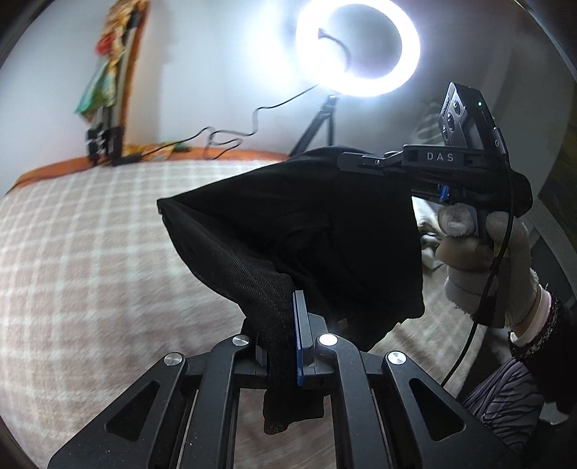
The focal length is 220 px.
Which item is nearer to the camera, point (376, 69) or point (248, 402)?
point (248, 402)

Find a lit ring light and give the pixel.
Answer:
(357,46)

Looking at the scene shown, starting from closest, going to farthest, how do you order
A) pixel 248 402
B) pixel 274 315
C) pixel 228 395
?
pixel 228 395 < pixel 274 315 < pixel 248 402

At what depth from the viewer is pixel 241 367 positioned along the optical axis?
67mm

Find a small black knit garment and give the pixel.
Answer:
[306,231]

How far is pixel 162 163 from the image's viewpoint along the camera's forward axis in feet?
1.15

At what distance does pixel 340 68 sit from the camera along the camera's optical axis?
0.36 meters

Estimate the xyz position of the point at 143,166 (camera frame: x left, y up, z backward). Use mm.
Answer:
(260, 136, -328)

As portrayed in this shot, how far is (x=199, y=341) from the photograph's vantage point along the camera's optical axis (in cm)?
16.8

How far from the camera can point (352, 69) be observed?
1.193 ft

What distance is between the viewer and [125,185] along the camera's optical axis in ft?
0.92

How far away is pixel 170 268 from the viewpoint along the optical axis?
20.9cm

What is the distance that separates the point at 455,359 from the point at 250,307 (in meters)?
0.33

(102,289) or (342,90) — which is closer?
(102,289)

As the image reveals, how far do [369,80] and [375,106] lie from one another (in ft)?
0.60

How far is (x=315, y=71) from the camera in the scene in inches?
14.04

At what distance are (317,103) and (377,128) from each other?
0.840 ft

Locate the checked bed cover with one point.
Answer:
[90, 252]

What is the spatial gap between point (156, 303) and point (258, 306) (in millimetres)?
138

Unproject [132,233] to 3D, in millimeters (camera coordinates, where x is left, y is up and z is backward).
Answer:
(187, 8, -222)
